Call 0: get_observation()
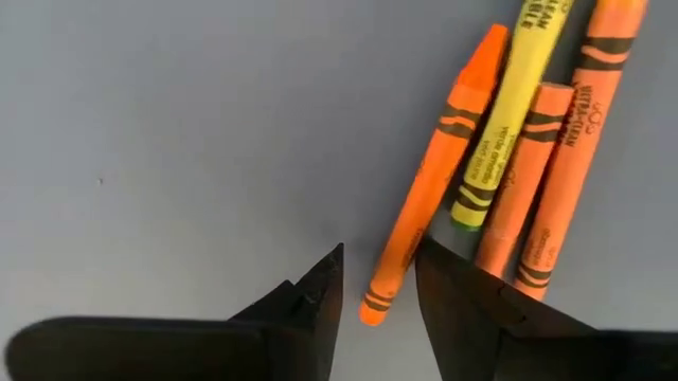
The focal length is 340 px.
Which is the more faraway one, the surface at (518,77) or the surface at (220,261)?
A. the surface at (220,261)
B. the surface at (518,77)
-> A
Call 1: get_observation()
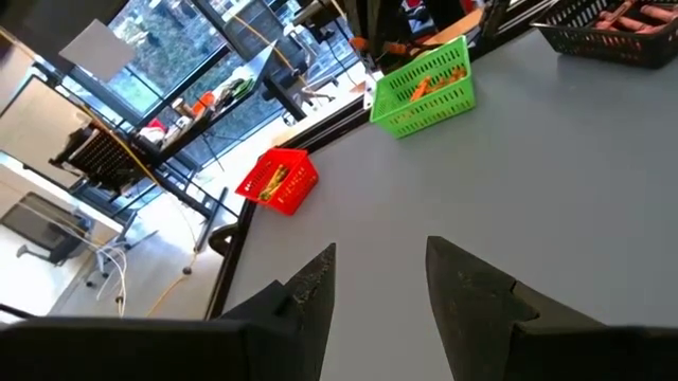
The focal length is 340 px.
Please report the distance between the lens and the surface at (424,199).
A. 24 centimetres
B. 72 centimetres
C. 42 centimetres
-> C
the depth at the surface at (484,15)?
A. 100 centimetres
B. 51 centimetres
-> B
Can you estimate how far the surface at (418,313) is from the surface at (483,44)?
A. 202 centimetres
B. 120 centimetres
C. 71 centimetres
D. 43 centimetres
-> D
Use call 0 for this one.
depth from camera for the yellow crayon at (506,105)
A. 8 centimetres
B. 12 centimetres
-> A
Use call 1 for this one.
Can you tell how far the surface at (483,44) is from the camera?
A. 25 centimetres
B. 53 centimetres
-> B
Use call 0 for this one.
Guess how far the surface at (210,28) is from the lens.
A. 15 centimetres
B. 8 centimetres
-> B
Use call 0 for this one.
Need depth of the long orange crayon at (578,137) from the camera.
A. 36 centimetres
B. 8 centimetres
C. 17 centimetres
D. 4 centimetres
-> B
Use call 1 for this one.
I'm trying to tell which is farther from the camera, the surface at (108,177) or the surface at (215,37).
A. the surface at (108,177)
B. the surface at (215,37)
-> B
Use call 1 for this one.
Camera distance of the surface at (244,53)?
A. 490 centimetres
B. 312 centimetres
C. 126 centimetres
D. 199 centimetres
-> B
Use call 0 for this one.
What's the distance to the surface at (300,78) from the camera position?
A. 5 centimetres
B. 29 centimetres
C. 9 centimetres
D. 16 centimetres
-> C
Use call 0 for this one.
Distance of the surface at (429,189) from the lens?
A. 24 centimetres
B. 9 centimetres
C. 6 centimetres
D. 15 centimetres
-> B
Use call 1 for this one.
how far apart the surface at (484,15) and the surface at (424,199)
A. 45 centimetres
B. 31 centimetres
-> B
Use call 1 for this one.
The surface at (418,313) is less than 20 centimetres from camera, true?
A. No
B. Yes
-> A
